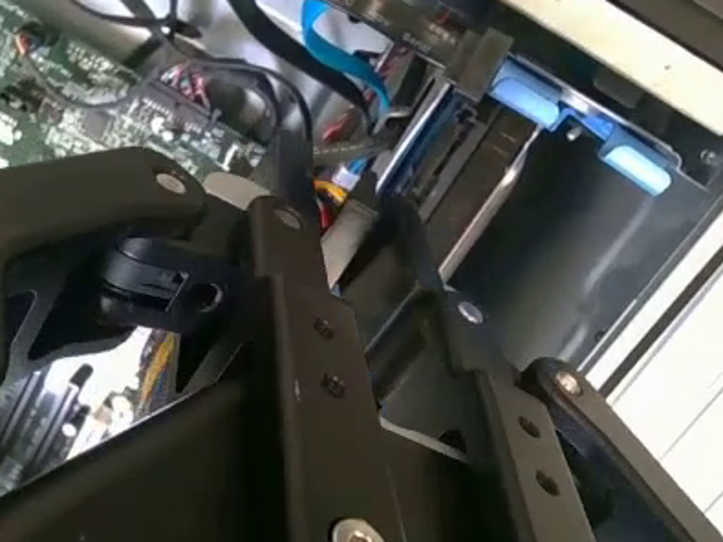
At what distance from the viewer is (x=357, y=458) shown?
0.248 ft

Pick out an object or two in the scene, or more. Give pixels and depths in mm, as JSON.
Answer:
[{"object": "disk", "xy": [484, 174], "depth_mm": 186}]

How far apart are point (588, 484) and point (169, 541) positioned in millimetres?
66

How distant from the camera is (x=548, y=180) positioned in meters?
0.284

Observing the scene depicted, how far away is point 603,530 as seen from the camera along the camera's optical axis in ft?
0.344

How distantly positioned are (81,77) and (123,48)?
0.075ft

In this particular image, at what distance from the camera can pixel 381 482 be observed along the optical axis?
7.4cm

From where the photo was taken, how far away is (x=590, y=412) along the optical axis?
11.5 cm

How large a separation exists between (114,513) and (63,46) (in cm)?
29.1

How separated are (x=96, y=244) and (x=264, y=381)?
3.0 cm

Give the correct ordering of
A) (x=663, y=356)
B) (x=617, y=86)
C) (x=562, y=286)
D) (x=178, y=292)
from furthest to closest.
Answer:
(x=663, y=356) > (x=562, y=286) > (x=617, y=86) > (x=178, y=292)

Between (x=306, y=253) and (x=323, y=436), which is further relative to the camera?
(x=306, y=253)

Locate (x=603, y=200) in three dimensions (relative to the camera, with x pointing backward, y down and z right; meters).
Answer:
(-0.240, -0.023, 0.078)

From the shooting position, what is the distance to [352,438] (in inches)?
3.05

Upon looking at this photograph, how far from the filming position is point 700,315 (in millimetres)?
364

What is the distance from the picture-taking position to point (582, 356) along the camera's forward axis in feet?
0.646

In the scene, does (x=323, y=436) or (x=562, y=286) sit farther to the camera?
(x=562, y=286)

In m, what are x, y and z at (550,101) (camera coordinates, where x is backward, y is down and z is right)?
(-0.167, -0.039, 0.043)
